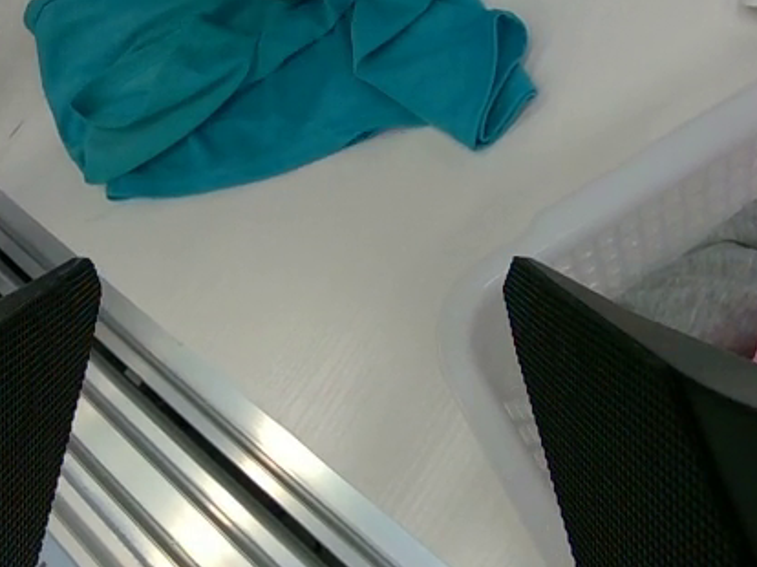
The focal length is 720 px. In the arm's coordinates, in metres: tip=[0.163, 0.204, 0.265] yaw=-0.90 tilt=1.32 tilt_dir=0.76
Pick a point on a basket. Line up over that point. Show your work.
Basket: at (664, 161)
Spot straight below the gripper: (475, 417)
Error right in the image ≈ 0.098 m
Error up in the image ≈ 0.080 m
Image right, in the arm's axes = (cos(yaw), sin(yaw)) = (cos(-0.90), sin(-0.90)) = (0.622, -0.783)
Image up, in the arm's axes = (-sin(yaw), cos(yaw)) = (0.783, 0.622)
Move = error right × image right + error up × image up = 0.098 × (0.622, -0.783) + 0.080 × (0.783, 0.622) = (0.124, -0.027) m
Target = tip + move = (0.163, 0.204) + (0.124, -0.027) = (0.287, 0.177) m
Length of the move = √(0.124² + (-0.027)²) = 0.127 m
Lined up to begin with (within 0.02 m)? 0.127 ≥ 0.02, so no
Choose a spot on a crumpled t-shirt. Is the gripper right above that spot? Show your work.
Crumpled t-shirt: at (262, 85)
Spot straight below the gripper: (475, 417)
Error right in the image ≈ -0.116 m
Error up in the image ≈ 0.219 m
Image right, in the arm's axes = (cos(yaw), sin(yaw)) = (cos(-0.90), sin(-0.90)) = (0.622, -0.783)
Image up, in the arm's axes = (-sin(yaw), cos(yaw)) = (0.783, 0.622)
Move = error right × image right + error up × image up = -0.116 × (0.622, -0.783) + 0.219 × (0.783, 0.622) = (0.099, 0.227) m
Target = tip + move = (0.163, 0.204) + (0.099, 0.227) = (0.262, 0.431) m
Length of the move = √(0.099² + 0.227²) = 0.248 m
Lined up (within 0.02 m)? 0.248 ≥ 0.02, so no
